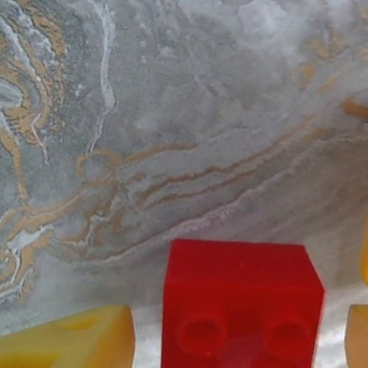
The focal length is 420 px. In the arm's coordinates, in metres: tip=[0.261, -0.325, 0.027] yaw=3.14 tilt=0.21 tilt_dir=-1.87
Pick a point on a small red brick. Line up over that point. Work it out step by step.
Small red brick: pixel (241, 342)
Where the gripper would land: (239, 328)
Error right in the picture: about 0.000 m
Error up in the picture: about 0.003 m
Picture right, in the arm's axes = (cos(yaw), sin(yaw)) = (cos(3.14), sin(3.14)) = (-1.000, 0.002)
Picture up, in the arm's axes = (-sin(yaw), cos(yaw)) = (-0.002, -1.000)
Move = error right * picture right + error up * picture up = 0.000 * (-1.000, 0.002) + 0.003 * (-0.002, -1.000) = (0.000, -0.003) m
Target = tip + move = (0.261, -0.325) + (0.000, -0.003) = (0.261, -0.328) m
Distance to move = sqrt(0.000^2 + (-0.003)^2) = 0.003 m
Lined up before moving (within 0.02 m)? 0.003 < 0.02, so yes
